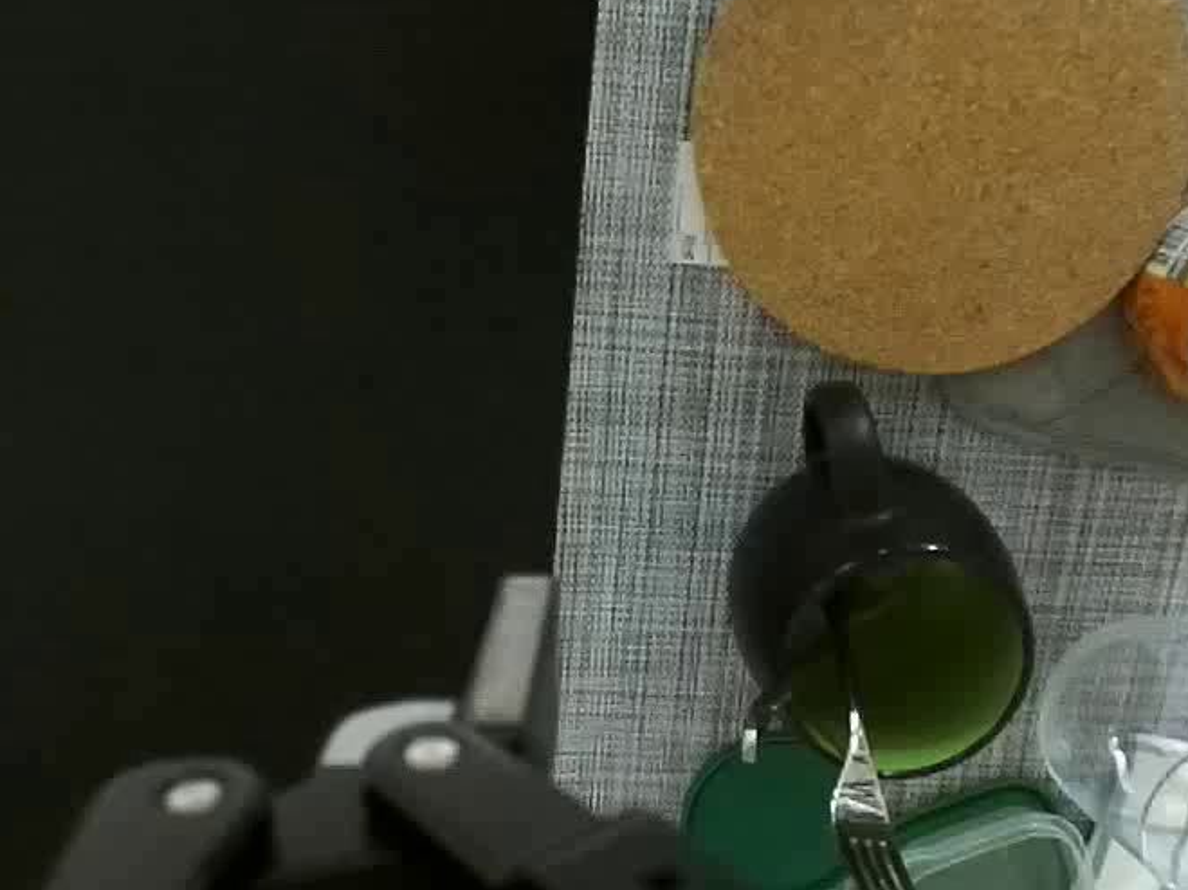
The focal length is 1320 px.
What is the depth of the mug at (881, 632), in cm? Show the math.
Real size ~ 13.6 cm
Edge pixels: (854, 387), (898, 775)
Size in the image = sqrt((898 - 854)**2 + (775 - 387)**2) = 390 px
Depth = focal length * real size / size in the image = 1320 * 13.6 / 390 = 46.0 cm
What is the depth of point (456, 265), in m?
0.49
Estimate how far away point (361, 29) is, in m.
0.46
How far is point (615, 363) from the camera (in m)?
0.51
